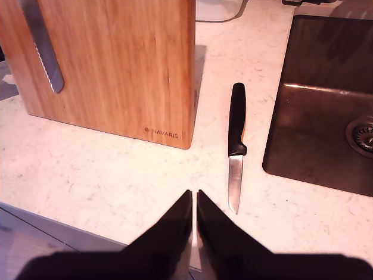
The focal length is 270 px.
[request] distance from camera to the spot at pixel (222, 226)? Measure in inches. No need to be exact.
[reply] About 4 in.
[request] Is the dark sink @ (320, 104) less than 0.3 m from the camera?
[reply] No.
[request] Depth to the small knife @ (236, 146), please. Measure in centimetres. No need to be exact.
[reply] About 36 cm.
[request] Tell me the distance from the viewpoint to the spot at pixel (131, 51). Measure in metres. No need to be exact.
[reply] About 0.31 m.
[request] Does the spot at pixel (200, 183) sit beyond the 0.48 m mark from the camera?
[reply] No.
